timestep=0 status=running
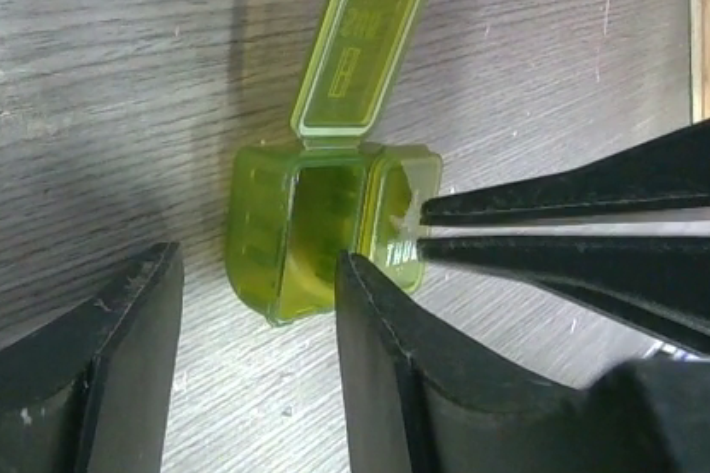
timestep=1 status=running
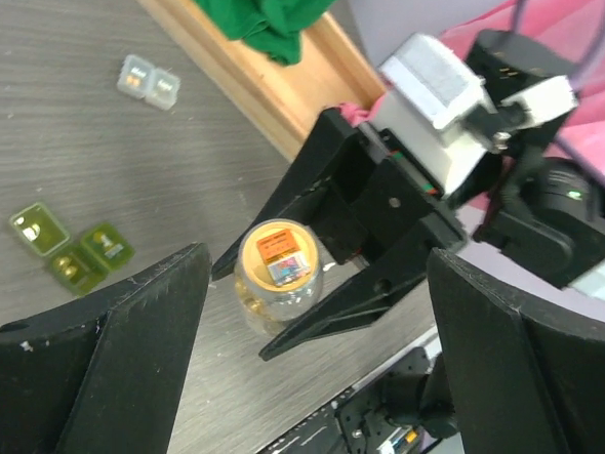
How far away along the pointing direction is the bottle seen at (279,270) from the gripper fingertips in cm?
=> 1.8 centimeters
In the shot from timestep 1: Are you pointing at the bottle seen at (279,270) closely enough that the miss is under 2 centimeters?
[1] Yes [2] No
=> [2]
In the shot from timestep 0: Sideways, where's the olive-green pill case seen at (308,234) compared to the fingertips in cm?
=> Right: 1.3 centimeters
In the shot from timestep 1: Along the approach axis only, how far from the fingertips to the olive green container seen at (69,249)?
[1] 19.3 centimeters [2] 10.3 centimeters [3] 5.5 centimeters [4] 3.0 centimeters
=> [2]
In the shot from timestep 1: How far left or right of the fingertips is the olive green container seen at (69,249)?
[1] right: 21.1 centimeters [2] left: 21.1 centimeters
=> [2]
